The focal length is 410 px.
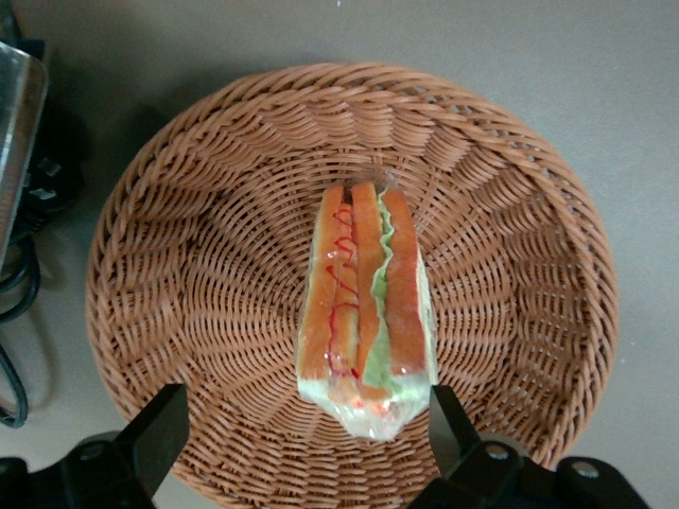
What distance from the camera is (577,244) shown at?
0.646 feet

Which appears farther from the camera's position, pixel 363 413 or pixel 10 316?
pixel 10 316

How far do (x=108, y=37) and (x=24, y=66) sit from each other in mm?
82

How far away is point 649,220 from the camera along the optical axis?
250mm

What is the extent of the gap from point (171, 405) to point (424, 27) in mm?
221

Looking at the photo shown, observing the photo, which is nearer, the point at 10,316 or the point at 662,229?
the point at 662,229

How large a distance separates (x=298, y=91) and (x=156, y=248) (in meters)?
0.127

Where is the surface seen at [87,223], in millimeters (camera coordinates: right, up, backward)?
(-169, 24, -270)

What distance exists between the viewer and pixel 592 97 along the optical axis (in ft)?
0.755

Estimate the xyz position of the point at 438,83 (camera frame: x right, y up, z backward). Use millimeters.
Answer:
(42, 78, -181)

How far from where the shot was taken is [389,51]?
8.98 inches

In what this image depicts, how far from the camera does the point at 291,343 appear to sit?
0.896 feet

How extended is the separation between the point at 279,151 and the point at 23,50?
14.8 cm

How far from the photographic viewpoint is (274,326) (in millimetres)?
271

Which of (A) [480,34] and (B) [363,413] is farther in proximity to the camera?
(A) [480,34]

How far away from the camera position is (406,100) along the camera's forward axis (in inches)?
7.28

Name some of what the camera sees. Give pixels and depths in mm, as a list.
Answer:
- sandwich (366, 308): 161 mm
- basket (160, 266): 251 mm

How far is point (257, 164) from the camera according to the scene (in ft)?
0.794
